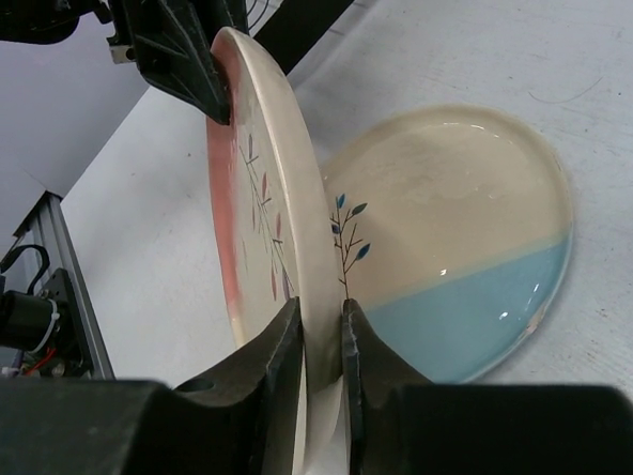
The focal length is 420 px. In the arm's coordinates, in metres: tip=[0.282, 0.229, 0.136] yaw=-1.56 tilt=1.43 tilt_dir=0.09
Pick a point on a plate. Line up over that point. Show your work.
Plate: pixel (450, 216)
Going straight down, the gripper lands at: (439, 382)
Offset right in the image ≈ 0.023 m
Offset up in the image ≈ 0.099 m
Image right, in the arm's axes = (cos(yaw), sin(yaw)) = (cos(-1.56), sin(-1.56)) = (0.011, -1.000)
Image up, in the arm's axes = (-sin(yaw), cos(yaw)) = (1.000, 0.011)
Move = offset right * image right + offset up * image up = 0.023 * (0.011, -1.000) + 0.099 * (1.000, 0.011) = (0.099, -0.022) m
New position = tip + move = (0.282, 0.229) + (0.099, -0.022) = (0.381, 0.207) m
Distance to move = sqrt(0.099^2 + (-0.022)^2) = 0.101 m
Lined up to begin with (within 0.02 m)? 0.101 >= 0.02, so no
